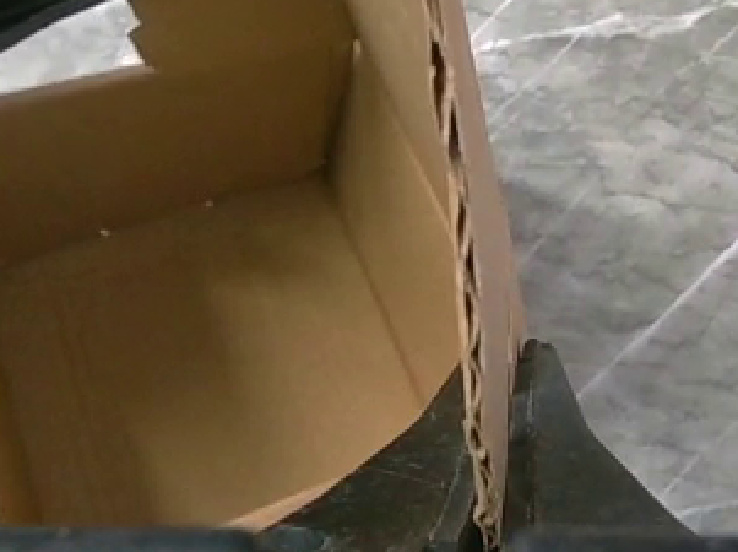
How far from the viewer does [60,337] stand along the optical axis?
282 mm

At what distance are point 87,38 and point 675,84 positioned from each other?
193 mm

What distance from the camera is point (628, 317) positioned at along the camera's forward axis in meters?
0.261

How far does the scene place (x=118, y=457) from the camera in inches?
10.58

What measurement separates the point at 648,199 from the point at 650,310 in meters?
0.033

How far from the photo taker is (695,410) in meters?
0.249

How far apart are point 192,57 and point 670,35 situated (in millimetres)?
143

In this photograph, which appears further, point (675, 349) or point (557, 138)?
point (557, 138)

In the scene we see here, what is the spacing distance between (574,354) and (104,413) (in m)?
0.127

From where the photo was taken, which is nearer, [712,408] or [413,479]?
[413,479]

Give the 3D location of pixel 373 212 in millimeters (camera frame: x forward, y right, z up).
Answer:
(265, 2, 17)

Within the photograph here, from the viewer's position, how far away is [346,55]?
240 mm

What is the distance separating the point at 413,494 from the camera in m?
0.089

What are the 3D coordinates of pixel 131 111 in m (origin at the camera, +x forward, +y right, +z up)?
(0.243, -0.055, 0.039)

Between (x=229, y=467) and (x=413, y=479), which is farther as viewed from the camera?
(x=229, y=467)

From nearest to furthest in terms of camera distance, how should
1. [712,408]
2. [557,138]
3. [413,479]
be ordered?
[413,479], [712,408], [557,138]

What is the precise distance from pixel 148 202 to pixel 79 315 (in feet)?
0.119

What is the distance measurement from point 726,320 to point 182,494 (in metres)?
0.152

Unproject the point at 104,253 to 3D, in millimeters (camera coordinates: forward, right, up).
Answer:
(289, -73, 6)

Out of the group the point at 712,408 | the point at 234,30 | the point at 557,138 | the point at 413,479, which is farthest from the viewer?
the point at 557,138

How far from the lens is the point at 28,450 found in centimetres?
27.2

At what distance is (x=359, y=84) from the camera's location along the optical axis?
248 millimetres

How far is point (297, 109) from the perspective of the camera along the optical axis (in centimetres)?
25.7
